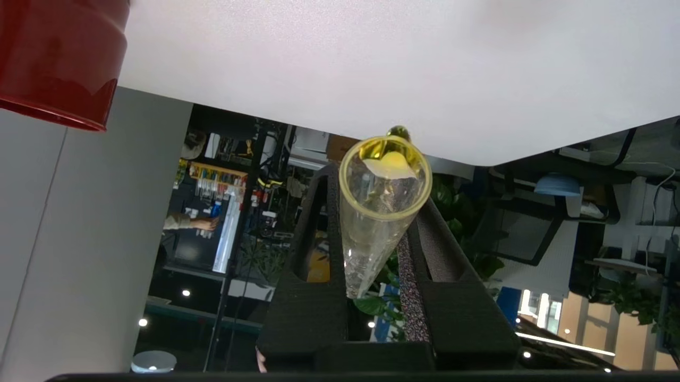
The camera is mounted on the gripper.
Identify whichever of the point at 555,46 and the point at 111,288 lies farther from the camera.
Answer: My answer is the point at 111,288.
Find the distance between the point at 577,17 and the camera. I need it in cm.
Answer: 15.4 cm from the camera.
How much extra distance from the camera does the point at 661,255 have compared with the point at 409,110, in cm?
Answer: 209.4 cm more distance.
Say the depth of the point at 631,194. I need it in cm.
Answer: 257.3 cm, roughly.
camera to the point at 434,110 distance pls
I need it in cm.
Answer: Roughly 31.0 cm.
